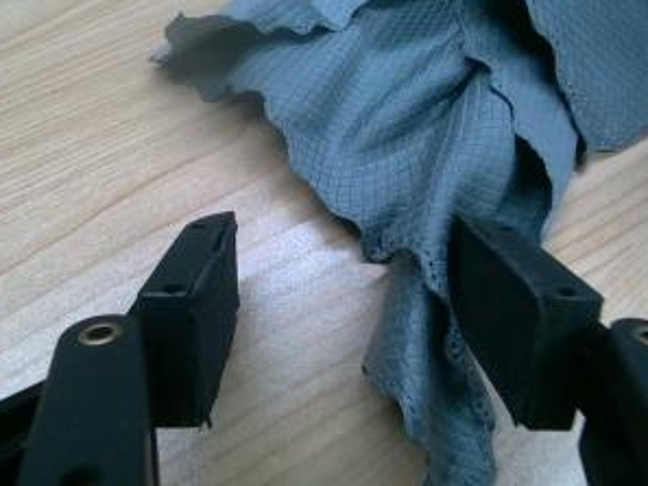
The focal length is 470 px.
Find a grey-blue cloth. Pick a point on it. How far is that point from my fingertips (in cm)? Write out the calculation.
Where the fingertips would meet: pixel (342, 252), depth ≈ 11.2 cm
Grey-blue cloth: pixel (448, 77), depth ≈ 11.4 cm
Ahead = object depth - fingertip depth = 11.4 - 11.2 = 0.2 cm
Right of the fingertips ≈ 2.6 cm
Down from the fingertips ≈ -4.2 cm
Total distance = sqrt(ahead^2 + right^2 + down^2) = sqrt(0.2^2 + 2.6^2 + (-4.2)^2) = 4.9 cm
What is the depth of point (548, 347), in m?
0.065
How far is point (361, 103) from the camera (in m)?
0.116
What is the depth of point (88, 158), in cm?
13.1
